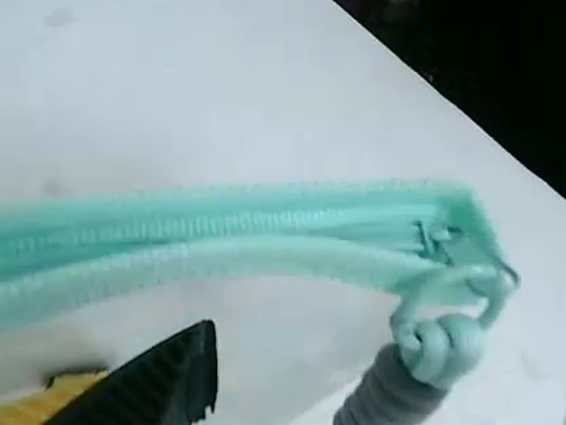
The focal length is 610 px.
Input: I need the actual distance from the spot at (498, 63) to the spot at (139, 190), not the on-screen one.
Output: roughly 42 cm
Input: Which is the far one, the spot at (498, 63) or the spot at (139, 190)?
Output: Probably the spot at (498, 63).
Input: Which of the spot at (489, 74) and the spot at (109, 41) is at the greater distance from the camera?
Output: My answer is the spot at (489, 74).
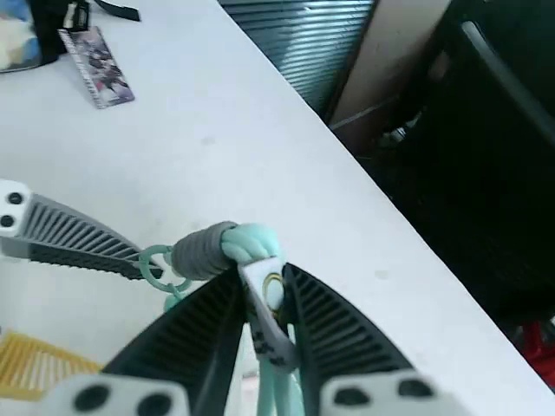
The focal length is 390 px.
Input: I need the actual distance from the spot at (128, 297) to the printed card at (97, 57), not the on-screen one.
Output: roughly 30 cm
Input: Which is the far one, the printed card at (97, 57) or the spot at (280, 372)?
Output: Probably the printed card at (97, 57).
Input: Which of the spot at (290, 49) and the dark bag at (53, 22) is at the greater distance from the camera?
Output: My answer is the spot at (290, 49).
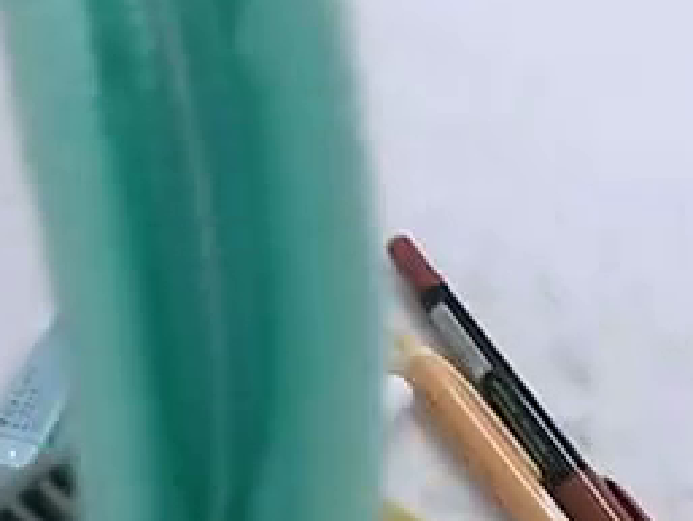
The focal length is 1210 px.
Input: I need the actual distance from the dark red pen at (537, 430) to the spot at (529, 209), not the on-screen one.
Output: roughly 11 cm
Input: Which is the far one, the dark red pen at (537, 430) or the spot at (683, 41)?
Output: Probably the spot at (683, 41).
Input: Which of the spot at (408, 166) and the spot at (575, 408) is at the greater distance from the camera?
Output: My answer is the spot at (408, 166).
